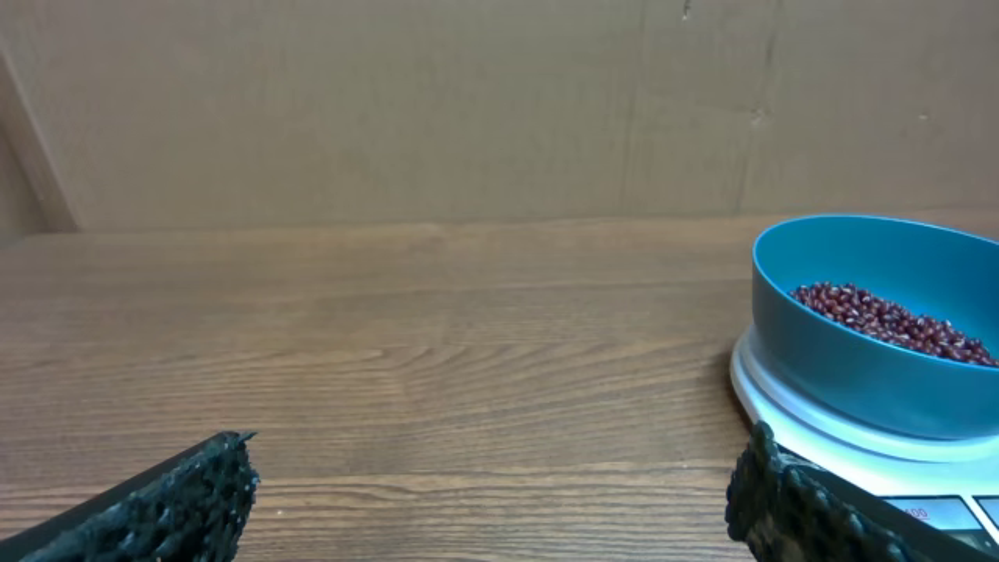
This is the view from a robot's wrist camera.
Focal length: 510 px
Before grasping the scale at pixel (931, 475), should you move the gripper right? Yes.
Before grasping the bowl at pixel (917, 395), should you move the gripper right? Yes.
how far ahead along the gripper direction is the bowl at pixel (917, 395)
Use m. 0.117
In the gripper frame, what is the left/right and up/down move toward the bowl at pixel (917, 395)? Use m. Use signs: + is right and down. (0.195, 0.079)
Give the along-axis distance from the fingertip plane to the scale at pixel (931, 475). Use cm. 12.0
